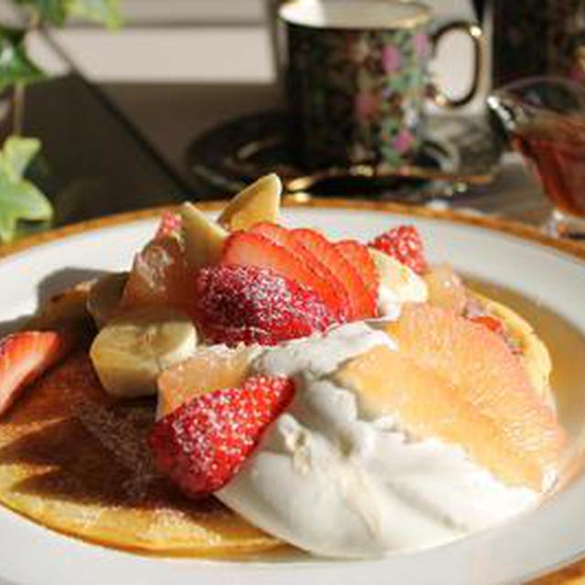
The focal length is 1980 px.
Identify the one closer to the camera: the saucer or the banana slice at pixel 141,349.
The nearer to the camera, of the saucer and the banana slice at pixel 141,349, is the banana slice.
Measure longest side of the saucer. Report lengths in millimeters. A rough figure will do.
The maximum extent of the saucer is roughly 132mm.
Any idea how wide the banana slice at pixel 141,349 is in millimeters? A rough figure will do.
The span of the banana slice at pixel 141,349 from edge to edge is 32mm.
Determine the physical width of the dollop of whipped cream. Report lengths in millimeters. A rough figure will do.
The span of the dollop of whipped cream from edge to edge is 75mm.
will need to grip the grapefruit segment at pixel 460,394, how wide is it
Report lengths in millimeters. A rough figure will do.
The grapefruit segment at pixel 460,394 is roughly 34mm across.
